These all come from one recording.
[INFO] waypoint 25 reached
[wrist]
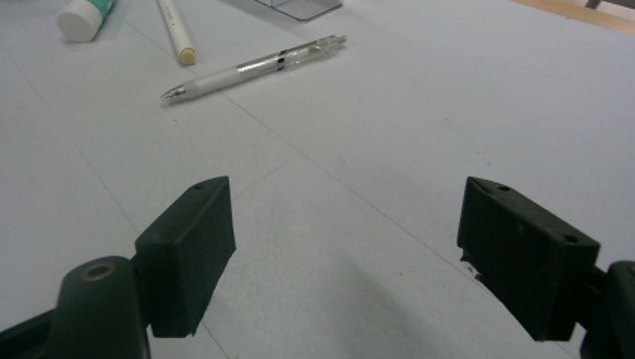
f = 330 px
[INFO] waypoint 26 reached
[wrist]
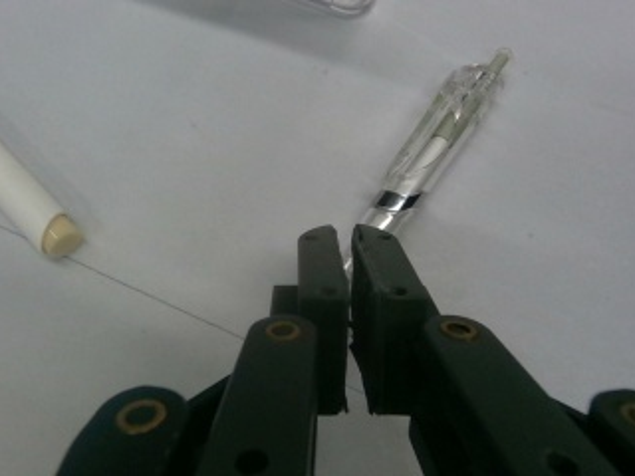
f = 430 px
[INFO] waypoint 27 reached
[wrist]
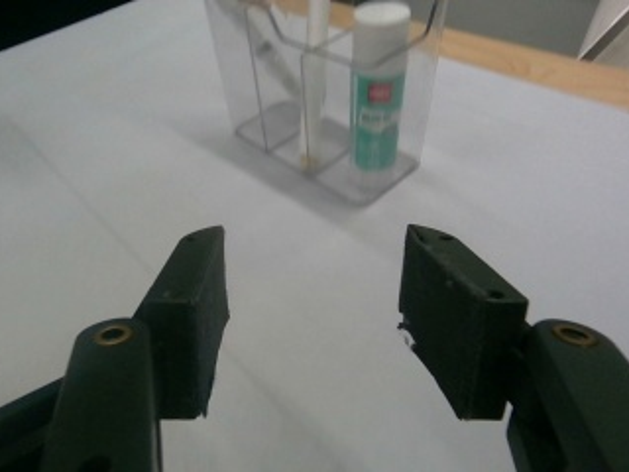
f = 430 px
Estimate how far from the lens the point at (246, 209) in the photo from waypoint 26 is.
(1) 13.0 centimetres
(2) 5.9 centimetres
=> (1)
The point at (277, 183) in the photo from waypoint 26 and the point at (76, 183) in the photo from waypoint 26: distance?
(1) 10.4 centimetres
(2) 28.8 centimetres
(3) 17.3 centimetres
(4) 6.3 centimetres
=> (4)
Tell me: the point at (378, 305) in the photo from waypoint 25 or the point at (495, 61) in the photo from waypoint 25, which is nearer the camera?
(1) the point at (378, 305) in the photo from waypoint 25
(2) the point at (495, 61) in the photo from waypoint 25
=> (1)
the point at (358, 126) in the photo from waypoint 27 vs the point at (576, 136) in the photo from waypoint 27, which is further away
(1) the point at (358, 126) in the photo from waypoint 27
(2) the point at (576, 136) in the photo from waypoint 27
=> (2)
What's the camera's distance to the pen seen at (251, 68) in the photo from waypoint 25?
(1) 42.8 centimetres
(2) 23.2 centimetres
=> (2)
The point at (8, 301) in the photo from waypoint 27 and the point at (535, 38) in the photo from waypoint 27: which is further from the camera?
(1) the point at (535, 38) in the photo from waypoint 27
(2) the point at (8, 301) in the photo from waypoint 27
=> (1)
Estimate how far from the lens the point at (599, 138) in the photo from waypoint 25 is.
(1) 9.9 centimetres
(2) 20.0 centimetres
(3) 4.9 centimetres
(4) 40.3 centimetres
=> (2)
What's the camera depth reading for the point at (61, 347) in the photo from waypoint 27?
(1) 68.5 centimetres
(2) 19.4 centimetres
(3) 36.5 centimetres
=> (2)
